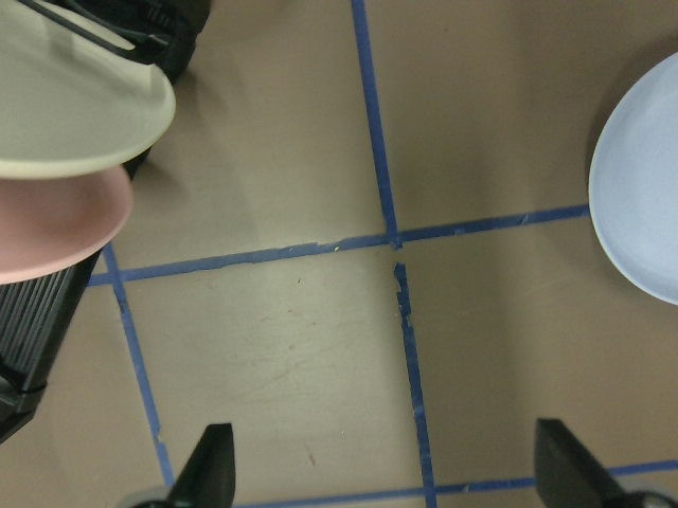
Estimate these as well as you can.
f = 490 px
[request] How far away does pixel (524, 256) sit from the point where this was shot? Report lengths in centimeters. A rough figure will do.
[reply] About 40 centimeters
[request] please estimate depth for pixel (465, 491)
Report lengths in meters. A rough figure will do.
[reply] About 0.45 meters
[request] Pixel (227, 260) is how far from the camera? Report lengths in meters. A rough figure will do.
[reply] About 0.41 meters
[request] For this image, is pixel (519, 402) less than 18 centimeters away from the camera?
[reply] No
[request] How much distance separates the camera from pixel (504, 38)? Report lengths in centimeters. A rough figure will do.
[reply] About 36 centimeters
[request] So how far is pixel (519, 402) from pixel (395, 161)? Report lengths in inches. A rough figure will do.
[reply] About 9 inches
